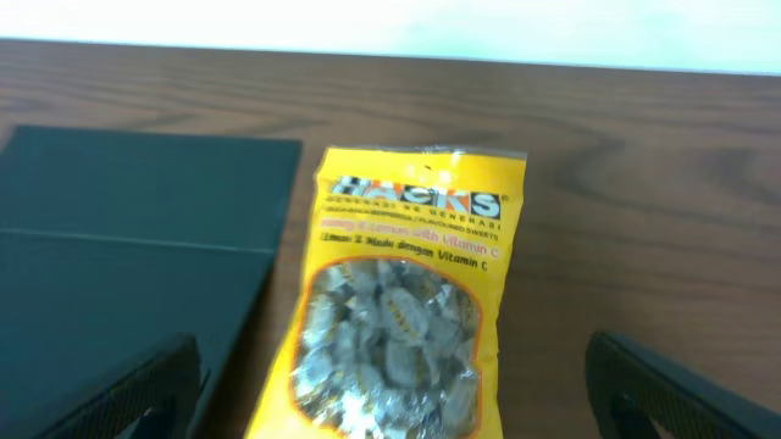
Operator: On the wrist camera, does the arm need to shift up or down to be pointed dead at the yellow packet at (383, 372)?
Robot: Down
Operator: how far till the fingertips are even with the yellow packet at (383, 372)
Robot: 5.5 centimeters
